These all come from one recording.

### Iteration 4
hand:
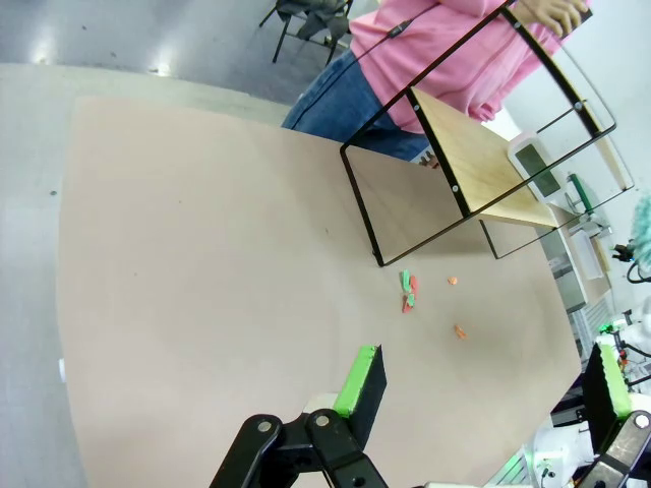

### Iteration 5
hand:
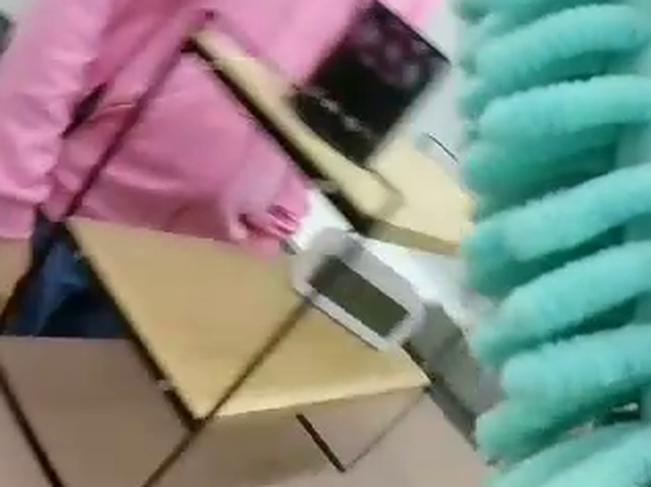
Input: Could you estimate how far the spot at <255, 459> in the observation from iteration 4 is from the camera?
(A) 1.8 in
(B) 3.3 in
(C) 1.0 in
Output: (B)
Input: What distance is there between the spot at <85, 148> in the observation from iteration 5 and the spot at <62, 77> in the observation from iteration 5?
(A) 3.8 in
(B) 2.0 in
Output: (A)
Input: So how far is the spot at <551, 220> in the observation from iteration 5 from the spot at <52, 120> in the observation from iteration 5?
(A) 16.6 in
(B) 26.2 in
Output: (B)
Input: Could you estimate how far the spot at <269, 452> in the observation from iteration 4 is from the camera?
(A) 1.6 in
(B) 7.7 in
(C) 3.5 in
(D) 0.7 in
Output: (C)
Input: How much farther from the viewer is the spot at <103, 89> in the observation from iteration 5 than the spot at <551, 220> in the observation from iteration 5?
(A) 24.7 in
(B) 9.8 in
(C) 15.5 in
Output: (A)
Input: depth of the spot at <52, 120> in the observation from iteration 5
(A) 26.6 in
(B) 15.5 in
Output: (A)
